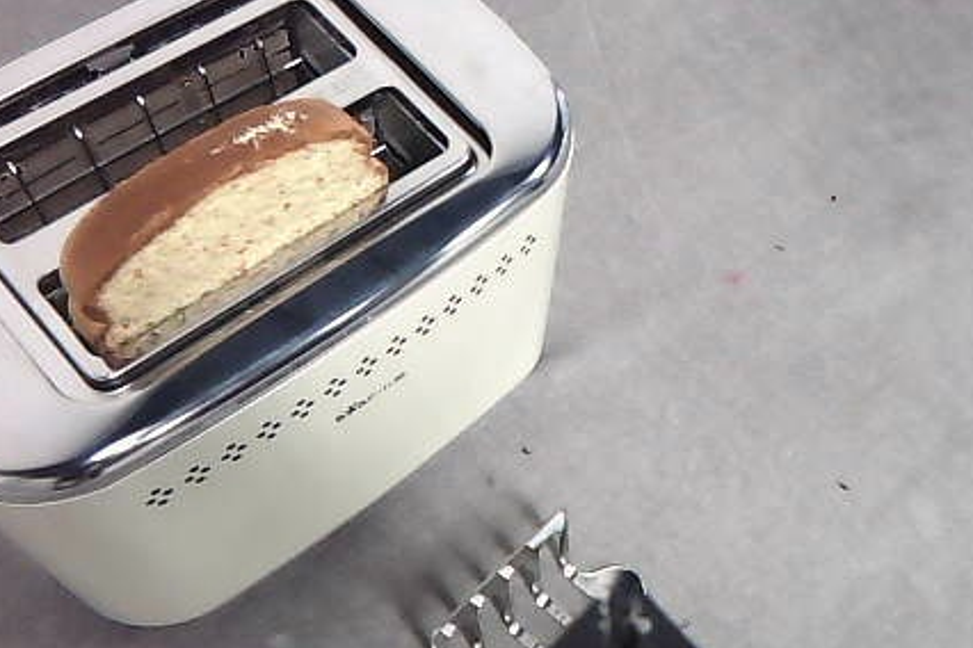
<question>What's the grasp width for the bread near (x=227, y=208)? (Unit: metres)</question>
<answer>About 0.049 metres</answer>
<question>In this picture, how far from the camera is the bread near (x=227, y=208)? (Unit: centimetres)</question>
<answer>About 30.4 centimetres</answer>
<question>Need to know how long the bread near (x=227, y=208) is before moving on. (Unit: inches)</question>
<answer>About 3.9 inches</answer>
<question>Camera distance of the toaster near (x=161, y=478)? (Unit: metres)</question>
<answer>About 0.337 metres</answer>
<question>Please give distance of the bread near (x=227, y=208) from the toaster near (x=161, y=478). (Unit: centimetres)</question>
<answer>About 9.4 centimetres</answer>
